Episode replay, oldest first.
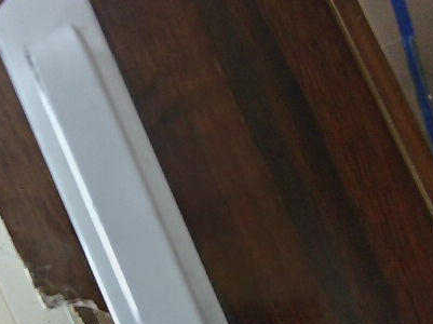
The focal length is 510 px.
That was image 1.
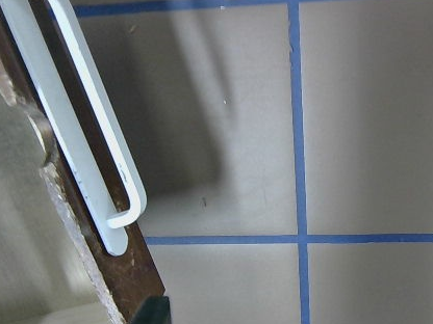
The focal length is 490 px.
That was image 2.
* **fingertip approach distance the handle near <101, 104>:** 166 millimeters
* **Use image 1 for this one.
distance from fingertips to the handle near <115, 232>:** 51 millimeters
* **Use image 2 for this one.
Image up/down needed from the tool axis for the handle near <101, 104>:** up
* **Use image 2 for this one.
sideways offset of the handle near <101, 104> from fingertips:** left 131 millimeters
